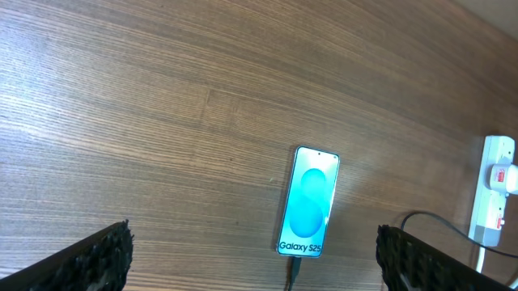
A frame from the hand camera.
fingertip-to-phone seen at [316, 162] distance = 27.5 cm
